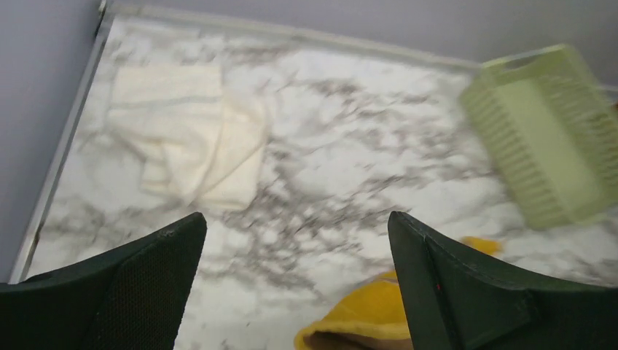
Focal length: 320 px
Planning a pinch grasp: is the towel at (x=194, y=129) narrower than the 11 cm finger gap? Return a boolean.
false
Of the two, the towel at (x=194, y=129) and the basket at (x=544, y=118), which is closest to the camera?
I'd say the towel.
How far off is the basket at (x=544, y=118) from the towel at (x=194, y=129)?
The distance is about 65.0 cm.
